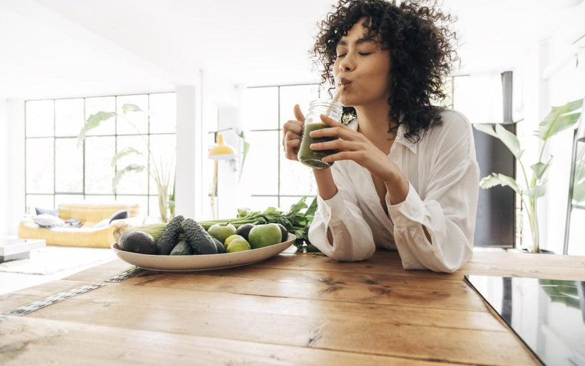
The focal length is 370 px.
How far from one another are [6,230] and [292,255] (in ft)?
34.1

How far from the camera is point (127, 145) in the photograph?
8.60 meters

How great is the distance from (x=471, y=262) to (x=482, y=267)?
0.06 meters

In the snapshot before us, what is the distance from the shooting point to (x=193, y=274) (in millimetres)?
934

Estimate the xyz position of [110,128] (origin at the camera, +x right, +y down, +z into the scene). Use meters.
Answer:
(-4.29, -1.27, 8.68)

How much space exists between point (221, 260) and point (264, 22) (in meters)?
4.34

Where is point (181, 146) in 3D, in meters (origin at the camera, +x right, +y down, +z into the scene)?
(-1.83, -0.60, 6.11)

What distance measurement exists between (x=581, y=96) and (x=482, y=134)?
2699 millimetres

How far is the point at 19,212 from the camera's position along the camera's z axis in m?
8.89

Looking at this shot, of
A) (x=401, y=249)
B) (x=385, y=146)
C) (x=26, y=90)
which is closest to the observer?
(x=401, y=249)

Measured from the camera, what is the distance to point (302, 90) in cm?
764

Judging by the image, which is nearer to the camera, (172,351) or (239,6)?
(172,351)

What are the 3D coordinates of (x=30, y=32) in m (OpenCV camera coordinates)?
(-3.54, -2.03, 4.99)

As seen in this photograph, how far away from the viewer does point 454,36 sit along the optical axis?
1.50 meters

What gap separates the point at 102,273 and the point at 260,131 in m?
7.21

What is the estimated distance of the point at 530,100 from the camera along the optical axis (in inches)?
216

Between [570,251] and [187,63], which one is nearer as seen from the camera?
[570,251]

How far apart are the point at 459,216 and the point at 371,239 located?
0.26 m

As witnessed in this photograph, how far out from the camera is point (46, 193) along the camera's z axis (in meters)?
9.04

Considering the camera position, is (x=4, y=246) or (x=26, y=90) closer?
(x=4, y=246)

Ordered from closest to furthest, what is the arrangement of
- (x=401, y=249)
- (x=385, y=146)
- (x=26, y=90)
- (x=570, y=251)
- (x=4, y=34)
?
1. (x=401, y=249)
2. (x=385, y=146)
3. (x=570, y=251)
4. (x=4, y=34)
5. (x=26, y=90)

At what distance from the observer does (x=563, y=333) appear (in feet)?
1.77

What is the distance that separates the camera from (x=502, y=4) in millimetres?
4176
